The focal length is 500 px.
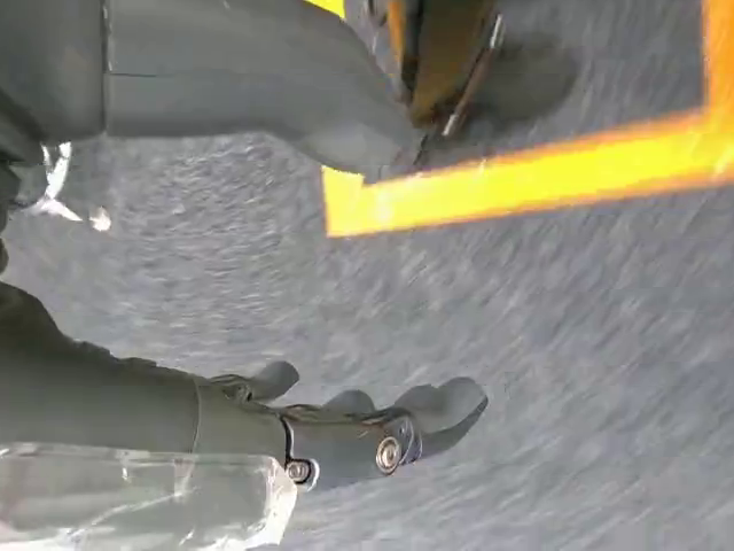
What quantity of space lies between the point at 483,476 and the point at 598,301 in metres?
0.262

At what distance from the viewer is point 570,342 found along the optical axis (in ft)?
1.875

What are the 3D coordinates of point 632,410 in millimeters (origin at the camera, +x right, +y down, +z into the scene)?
(286, 146, 541)

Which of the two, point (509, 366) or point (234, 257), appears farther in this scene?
point (234, 257)

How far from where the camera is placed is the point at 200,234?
87.1cm

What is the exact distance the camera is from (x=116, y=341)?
1004mm

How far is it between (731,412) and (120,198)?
3.337 ft

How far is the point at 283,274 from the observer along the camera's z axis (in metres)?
0.784

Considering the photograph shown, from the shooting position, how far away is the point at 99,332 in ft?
3.393

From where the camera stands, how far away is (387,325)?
69.4 cm

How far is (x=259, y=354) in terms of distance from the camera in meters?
0.816

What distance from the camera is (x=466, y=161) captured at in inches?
24.73

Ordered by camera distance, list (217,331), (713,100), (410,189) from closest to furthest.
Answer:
(713,100) < (410,189) < (217,331)

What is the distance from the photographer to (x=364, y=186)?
0.698 meters

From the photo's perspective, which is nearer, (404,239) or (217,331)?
(404,239)

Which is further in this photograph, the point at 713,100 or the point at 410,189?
the point at 410,189

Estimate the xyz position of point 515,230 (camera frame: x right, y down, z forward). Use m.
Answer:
(0.177, -0.054, 0.600)

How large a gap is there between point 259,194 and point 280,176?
0.050 meters

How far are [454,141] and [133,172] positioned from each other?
64.7 cm

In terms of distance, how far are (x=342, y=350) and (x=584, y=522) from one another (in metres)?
0.371

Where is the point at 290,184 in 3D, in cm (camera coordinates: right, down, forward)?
(-11.9, -14.1, 76.8)

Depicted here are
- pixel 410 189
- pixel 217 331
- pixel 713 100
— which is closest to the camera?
pixel 713 100

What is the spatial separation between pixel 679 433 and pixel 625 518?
114 millimetres
